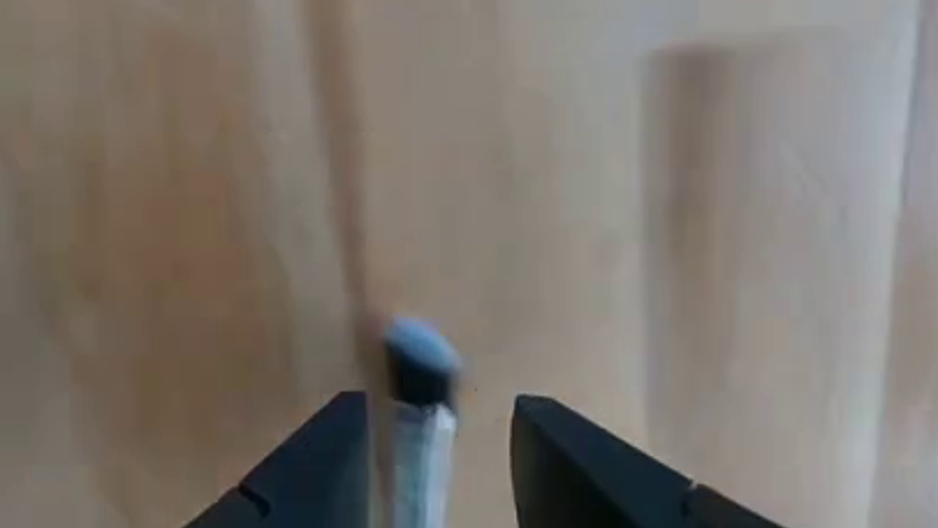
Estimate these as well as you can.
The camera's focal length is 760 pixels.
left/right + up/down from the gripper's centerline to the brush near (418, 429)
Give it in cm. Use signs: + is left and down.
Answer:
[0.5, 0.7]
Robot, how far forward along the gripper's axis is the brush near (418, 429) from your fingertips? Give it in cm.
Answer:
0.9
